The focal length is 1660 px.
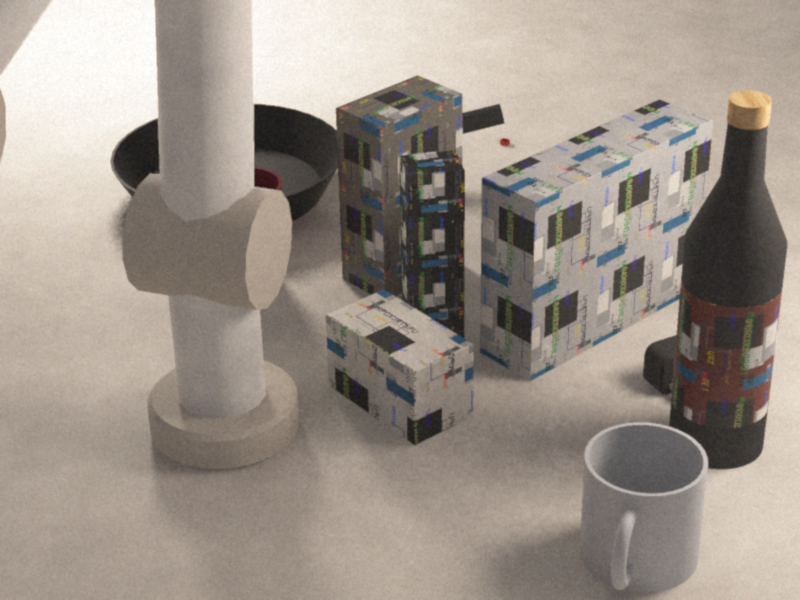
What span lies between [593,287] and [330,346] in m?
0.232

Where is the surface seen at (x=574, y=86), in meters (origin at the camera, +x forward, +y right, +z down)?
(1.935, 0.204, -0.249)

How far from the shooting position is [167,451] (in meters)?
1.323

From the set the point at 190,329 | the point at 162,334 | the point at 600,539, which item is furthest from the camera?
the point at 162,334

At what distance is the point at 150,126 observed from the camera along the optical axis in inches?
69.51

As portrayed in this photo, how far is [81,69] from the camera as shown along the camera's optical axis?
6.568 ft

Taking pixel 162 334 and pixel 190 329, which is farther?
pixel 162 334

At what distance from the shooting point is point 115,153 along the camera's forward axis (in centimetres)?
170.6

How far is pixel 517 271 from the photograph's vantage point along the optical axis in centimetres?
137.4

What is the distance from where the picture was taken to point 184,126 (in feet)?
3.941

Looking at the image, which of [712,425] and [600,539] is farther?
[712,425]

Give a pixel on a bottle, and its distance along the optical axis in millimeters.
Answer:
(731, 299), 1226 millimeters

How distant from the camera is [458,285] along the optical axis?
1404 millimetres

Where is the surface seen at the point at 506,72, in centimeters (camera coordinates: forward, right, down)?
(197.3, 12.7, -27.1)

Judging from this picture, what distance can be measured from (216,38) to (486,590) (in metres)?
0.438

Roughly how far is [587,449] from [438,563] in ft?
0.458

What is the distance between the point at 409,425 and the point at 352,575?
16.8 cm

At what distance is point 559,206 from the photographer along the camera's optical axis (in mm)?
1348

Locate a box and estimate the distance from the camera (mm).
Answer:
[589,235], 1392 mm
